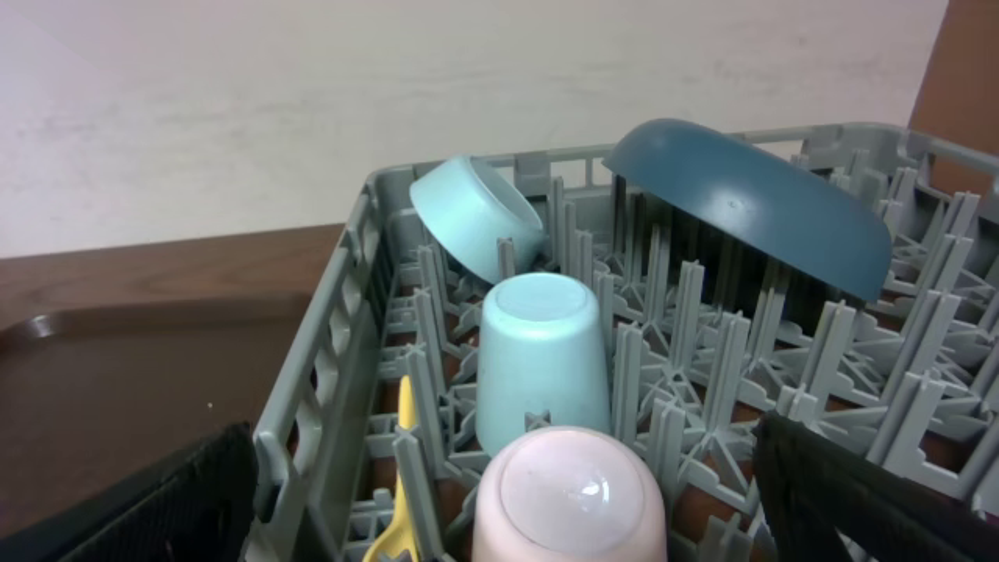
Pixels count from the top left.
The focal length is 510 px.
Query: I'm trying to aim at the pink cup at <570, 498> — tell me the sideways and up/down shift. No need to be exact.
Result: right 2 cm / down 5 cm
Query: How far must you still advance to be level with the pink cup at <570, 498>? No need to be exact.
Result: 4 cm
